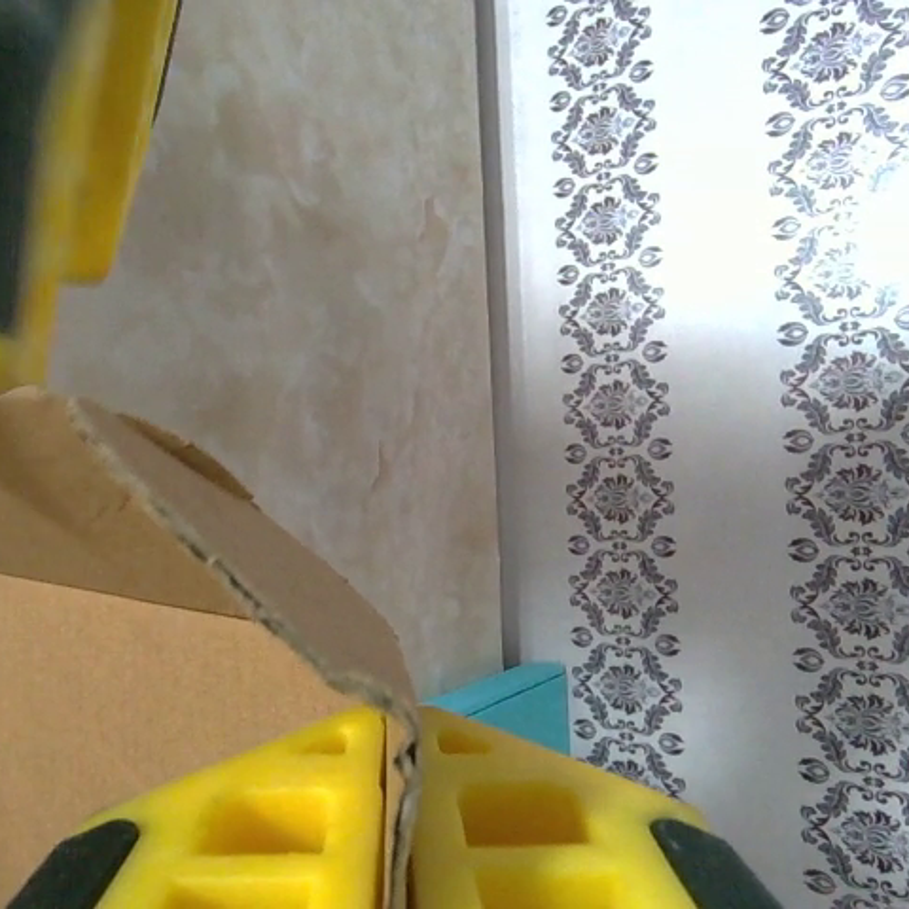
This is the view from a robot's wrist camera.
* **depth to the teal box at x=519, y=701 (centimetres):** 45
* **the teal box at x=519, y=701 left/right from fingers (centimetres; count left as positive):** -8
